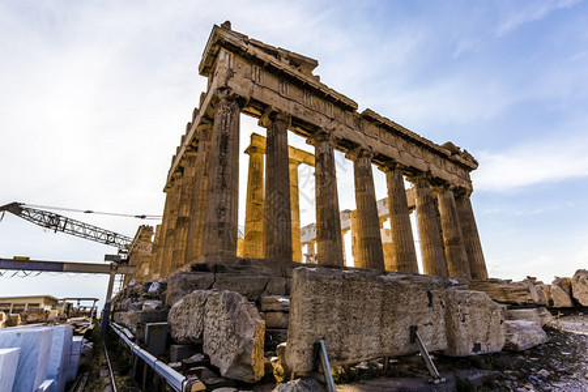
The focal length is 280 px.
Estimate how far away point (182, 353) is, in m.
4.016
